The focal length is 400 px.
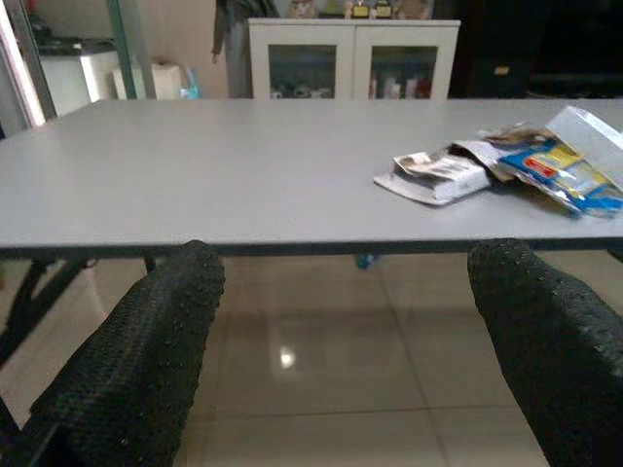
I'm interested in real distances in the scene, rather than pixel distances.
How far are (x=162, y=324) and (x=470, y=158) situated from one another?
0.486 m

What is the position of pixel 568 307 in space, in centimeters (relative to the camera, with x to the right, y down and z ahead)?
(4.3, 1.3, 6.7)

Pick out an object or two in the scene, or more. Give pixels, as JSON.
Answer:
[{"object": "white cabinet", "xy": [349, 57]}]

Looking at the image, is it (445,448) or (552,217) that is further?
(445,448)

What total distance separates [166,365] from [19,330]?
0.659 m

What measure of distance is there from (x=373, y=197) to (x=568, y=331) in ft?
1.255

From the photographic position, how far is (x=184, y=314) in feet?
0.252

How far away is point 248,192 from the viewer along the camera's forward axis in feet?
1.488

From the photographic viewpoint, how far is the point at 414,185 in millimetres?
460

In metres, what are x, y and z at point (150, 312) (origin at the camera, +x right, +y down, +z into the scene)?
(-0.028, 0.014, 0.068)

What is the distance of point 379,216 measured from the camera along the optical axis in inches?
15.96

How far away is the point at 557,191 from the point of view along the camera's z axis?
0.410m

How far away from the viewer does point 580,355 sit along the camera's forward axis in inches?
2.44

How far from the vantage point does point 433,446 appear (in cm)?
90.5

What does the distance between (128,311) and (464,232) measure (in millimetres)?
356

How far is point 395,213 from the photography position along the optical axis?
0.410m

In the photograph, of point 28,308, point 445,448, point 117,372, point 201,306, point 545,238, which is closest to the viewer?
point 117,372

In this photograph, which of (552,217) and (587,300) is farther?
(552,217)
